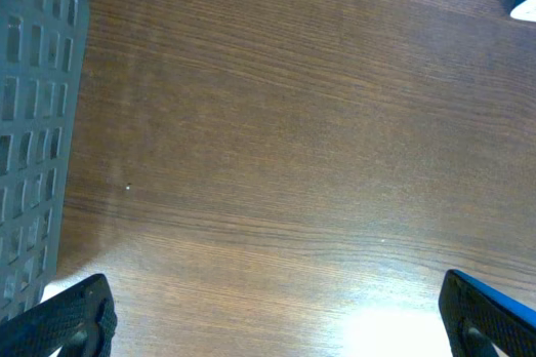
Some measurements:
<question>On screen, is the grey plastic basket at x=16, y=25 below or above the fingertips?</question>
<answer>The grey plastic basket at x=16, y=25 appears above the fingertips in the photo.</answer>
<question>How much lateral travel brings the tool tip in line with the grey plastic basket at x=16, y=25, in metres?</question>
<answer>0.170 m left or so.</answer>
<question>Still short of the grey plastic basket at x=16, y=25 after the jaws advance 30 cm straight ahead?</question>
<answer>No</answer>
